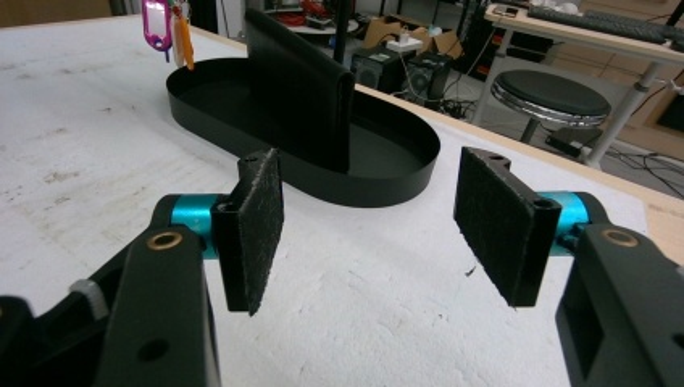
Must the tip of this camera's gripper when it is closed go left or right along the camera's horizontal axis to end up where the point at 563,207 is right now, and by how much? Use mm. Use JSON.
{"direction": "right", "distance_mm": 43}

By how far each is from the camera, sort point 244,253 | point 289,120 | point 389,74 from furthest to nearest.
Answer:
point 389,74, point 289,120, point 244,253

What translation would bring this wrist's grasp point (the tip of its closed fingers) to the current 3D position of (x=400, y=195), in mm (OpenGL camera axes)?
(39, 4, -171)

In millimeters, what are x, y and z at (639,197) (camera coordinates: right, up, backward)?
(323, -5, -377)

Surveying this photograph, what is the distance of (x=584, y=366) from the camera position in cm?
6.8

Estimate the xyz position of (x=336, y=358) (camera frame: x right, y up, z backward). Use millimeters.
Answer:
(-3, -86, -181)

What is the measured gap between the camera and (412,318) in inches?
8.08

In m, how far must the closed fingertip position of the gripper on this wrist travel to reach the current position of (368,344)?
0.108

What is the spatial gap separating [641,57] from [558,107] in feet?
1.570

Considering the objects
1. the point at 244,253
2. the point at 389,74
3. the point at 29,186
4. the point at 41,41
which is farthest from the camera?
the point at 389,74

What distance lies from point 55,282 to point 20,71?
0.343 metres

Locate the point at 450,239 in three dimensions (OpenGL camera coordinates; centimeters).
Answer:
(8.2, -3.5, -26.3)

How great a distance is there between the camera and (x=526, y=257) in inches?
3.07

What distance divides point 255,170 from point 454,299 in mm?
172

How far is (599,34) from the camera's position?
1164mm

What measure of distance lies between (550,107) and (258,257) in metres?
1.028

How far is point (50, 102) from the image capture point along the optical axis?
0.350 meters

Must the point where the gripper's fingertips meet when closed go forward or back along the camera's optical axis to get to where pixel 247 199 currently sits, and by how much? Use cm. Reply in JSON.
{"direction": "back", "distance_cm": 2.9}

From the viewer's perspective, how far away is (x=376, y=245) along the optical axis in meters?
0.248

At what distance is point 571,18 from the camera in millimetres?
1239

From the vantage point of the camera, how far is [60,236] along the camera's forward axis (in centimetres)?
22.0

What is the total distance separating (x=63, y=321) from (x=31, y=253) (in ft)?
0.637

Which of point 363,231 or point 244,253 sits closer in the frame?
point 244,253

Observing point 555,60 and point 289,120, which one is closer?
point 289,120

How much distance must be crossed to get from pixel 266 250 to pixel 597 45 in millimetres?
1420

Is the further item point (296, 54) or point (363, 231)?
point (296, 54)

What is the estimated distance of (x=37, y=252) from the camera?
20.9 centimetres
